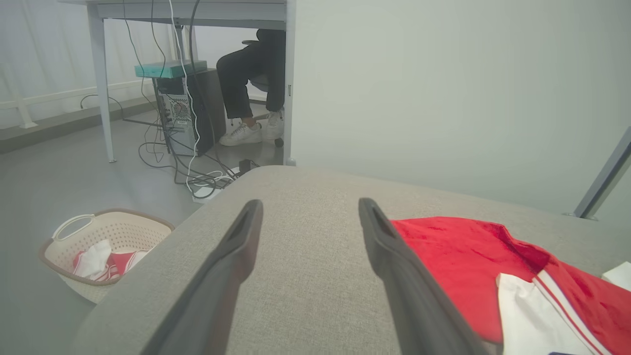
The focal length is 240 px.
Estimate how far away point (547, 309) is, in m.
0.250
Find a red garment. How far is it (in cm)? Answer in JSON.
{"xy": [467, 249], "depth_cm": 31.7}
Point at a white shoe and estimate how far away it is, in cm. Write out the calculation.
Position in the image: (244, 136)
Endpoints: (221, 136), (260, 131)
Apparent size = √((260 − 221)² + (136 − 131)²) = 39 px
Real size ≈ 28.1 cm
Depth = focal length × real size / apparent size = 240 × 28.1 / 39 = 172.9 cm
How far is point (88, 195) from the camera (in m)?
1.097
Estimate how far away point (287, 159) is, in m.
0.949
